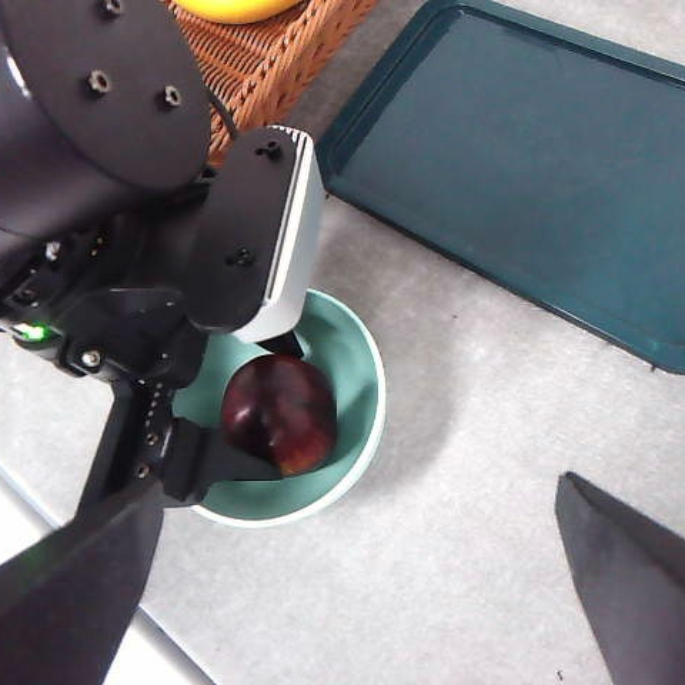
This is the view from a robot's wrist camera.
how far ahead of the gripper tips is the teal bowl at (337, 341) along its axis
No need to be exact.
22 cm
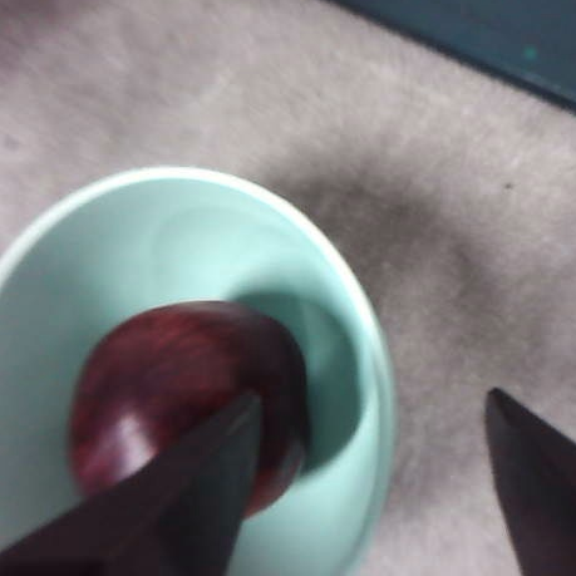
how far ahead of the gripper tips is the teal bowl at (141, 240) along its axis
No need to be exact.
5 cm
